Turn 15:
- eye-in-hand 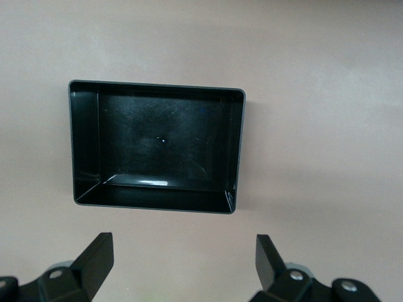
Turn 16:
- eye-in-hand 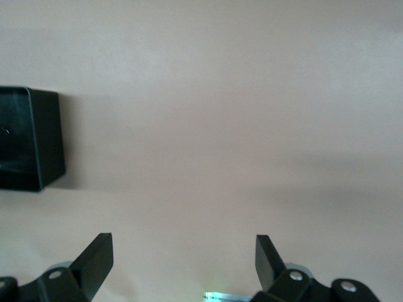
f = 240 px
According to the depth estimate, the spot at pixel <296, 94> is 540 mm from the camera.
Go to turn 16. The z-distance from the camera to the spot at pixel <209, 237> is 641 mm.
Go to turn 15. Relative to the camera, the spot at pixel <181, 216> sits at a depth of 582 mm.
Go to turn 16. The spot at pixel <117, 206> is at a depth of 655 mm.
